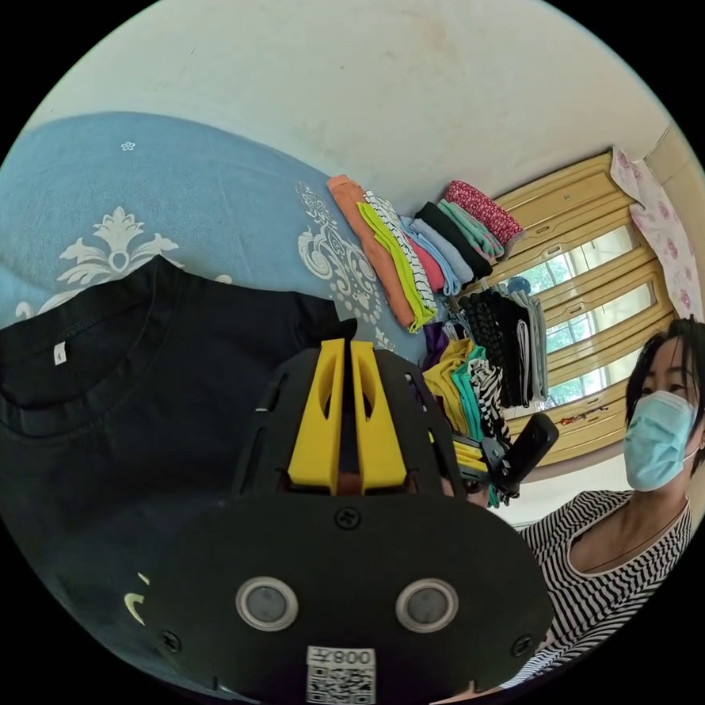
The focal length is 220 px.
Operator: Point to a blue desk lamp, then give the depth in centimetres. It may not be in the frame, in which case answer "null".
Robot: null
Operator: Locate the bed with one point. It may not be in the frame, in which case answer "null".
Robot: [368, 287]
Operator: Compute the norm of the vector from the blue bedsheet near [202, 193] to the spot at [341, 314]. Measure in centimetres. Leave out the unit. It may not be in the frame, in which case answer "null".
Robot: 30.7
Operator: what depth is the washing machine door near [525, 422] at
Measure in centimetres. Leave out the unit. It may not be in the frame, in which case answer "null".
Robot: null
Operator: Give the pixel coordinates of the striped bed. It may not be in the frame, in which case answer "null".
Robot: null
